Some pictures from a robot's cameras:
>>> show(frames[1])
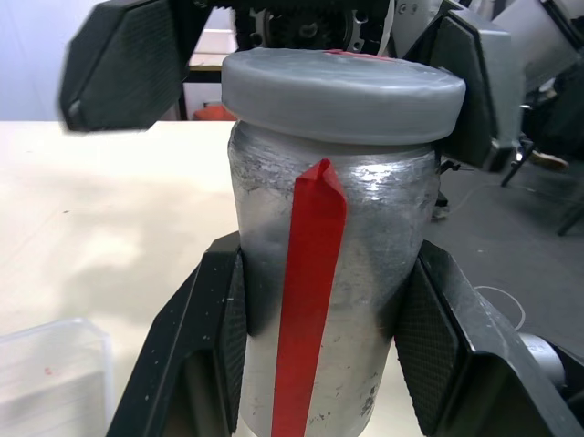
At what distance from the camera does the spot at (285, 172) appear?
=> 64mm
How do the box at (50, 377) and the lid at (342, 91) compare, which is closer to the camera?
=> the lid
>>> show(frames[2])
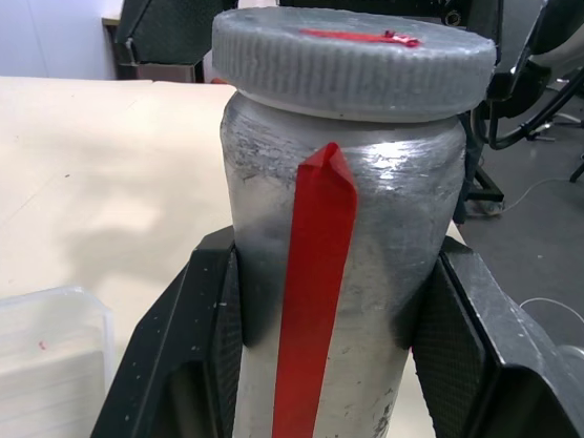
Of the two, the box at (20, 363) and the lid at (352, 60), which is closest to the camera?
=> the lid
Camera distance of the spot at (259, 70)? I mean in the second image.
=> 61mm
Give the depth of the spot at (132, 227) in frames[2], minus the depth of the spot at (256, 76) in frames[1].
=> 299mm
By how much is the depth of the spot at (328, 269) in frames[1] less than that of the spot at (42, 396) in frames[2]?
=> 170mm
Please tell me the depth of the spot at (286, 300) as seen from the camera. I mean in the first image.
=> 71mm
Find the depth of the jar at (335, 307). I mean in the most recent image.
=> 71mm
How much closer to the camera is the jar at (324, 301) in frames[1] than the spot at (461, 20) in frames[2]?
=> 47mm
